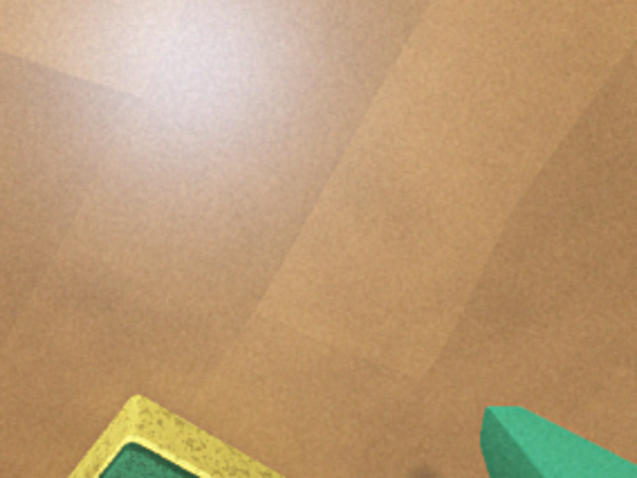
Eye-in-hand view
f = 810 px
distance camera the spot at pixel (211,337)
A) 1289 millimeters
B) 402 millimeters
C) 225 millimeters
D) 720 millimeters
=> C
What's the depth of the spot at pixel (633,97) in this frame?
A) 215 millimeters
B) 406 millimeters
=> A
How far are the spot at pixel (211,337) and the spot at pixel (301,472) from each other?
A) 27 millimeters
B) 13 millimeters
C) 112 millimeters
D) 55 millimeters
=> D
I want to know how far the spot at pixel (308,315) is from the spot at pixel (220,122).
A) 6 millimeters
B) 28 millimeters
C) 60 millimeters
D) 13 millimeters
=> C
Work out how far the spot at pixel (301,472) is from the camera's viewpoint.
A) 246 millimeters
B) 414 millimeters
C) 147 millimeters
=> A
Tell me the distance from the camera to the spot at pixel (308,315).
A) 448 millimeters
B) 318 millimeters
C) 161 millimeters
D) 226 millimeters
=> D
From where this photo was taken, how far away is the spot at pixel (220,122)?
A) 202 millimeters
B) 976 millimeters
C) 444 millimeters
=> A
